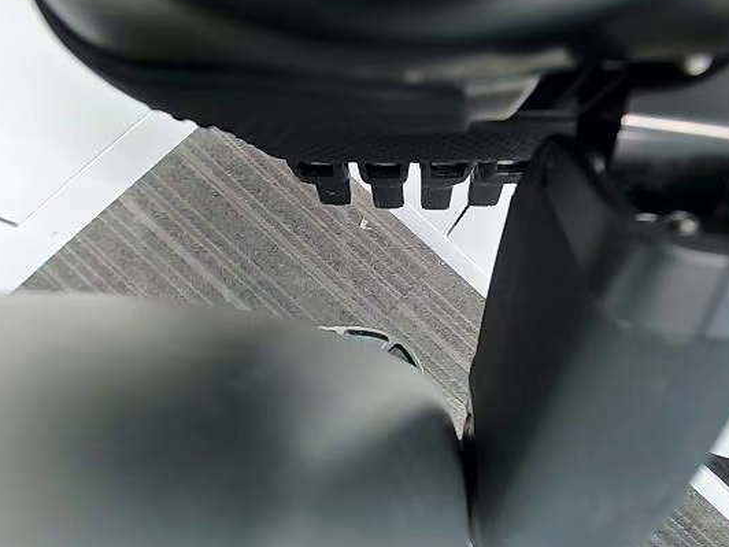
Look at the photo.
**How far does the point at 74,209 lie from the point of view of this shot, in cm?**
roughly 62.5 cm

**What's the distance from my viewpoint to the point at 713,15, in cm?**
roughly 3.5 cm

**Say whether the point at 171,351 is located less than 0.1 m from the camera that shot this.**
yes

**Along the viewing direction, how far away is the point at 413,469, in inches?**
roughly 2.4 in

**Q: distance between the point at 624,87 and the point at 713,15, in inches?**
roughly 0.4 in

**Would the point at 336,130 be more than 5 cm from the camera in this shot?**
yes

